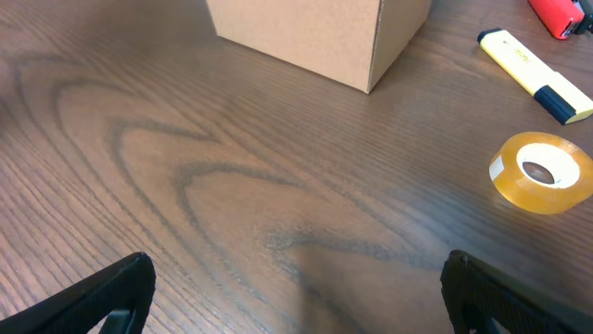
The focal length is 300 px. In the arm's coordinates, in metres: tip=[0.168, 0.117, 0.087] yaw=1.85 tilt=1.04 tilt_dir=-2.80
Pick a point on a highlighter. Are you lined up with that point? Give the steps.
Highlighter: pixel (561, 97)
Going straight down, the gripper lands at: (310, 320)
Gap right in the image ~ 0.199 m
Gap up in the image ~ 0.151 m
Image right, in the arm's axes = (cos(yaw), sin(yaw)) = (cos(1.85), sin(1.85)) = (-0.276, 0.961)
Image up, in the arm's axes = (-sin(yaw), cos(yaw)) = (-0.961, -0.276)
Move = gap right * image right + gap up * image up = 0.199 * (-0.276, 0.961) + 0.151 * (-0.961, -0.276) = (-0.200, 0.150) m
Goal = tip + move = (0.168, 0.117) + (-0.200, 0.150) = (-0.032, 0.267) m
Distance to move = sqrt((-0.200)**2 + 0.150**2) = 0.250 m
Lined up (within 0.02 m)? 0.250 >= 0.02, so no
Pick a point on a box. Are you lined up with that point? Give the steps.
Box: pixel (343, 38)
Going straight down, the gripper lands at: (310, 320)
Gap right in the image ~ 0.034 m
Gap up in the image ~ 0.196 m
Image right, in the arm's axes = (cos(yaw), sin(yaw)) = (cos(1.85), sin(1.85)) = (-0.276, 0.961)
Image up, in the arm's axes = (-sin(yaw), cos(yaw)) = (-0.961, -0.276)
Move = gap right * image right + gap up * image up = 0.034 * (-0.276, 0.961) + 0.196 * (-0.961, -0.276) = (-0.198, -0.021) m
Goal = tip + move = (0.168, 0.117) + (-0.198, -0.021) = (-0.030, 0.096) m
Distance to move = sqrt((-0.198)**2 + (-0.021)**2) = 0.199 m
Lined up (within 0.02 m)? 0.199 >= 0.02, so no
